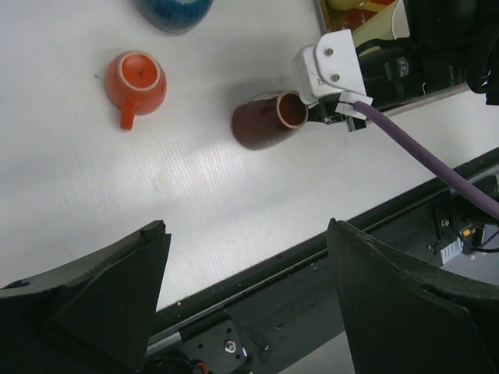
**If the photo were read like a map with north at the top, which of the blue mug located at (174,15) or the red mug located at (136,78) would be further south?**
the red mug

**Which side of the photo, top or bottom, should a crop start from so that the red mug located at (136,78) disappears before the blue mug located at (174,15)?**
bottom

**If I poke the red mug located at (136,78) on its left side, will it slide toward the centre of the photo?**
yes

